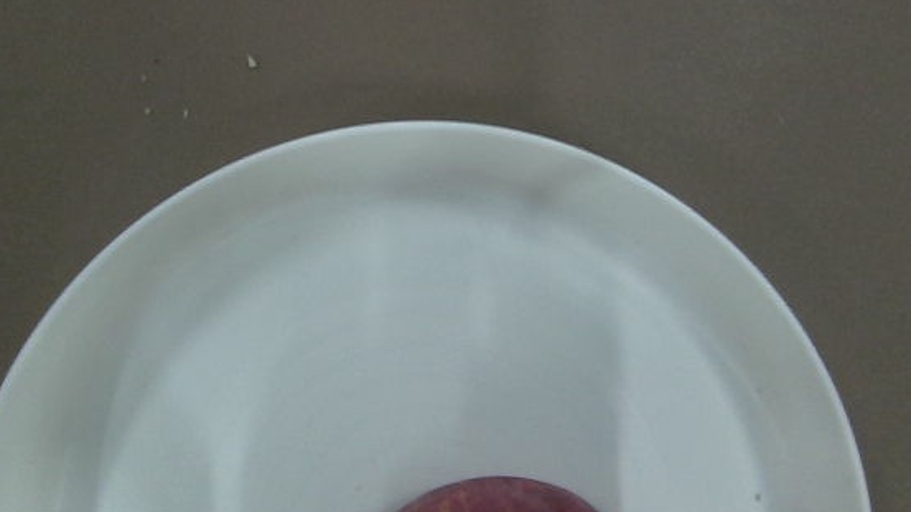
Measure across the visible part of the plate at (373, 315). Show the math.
Actual span ≈ 16.7 cm
Edges: (17, 360), (817, 360)
Span in the image = 817 - 17 = 800 px
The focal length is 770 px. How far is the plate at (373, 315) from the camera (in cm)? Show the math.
Depth = focal length * actual span / span in the image = 770 * 16.7 / 800 = 16.1 cm
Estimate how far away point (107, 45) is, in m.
0.178
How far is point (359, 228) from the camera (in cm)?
17.0
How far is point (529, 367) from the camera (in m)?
0.172
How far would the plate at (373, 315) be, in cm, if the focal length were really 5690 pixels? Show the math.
Depth = focal length * actual span / span in the image = 5690 * 16.7 / 800 = 118.8 cm
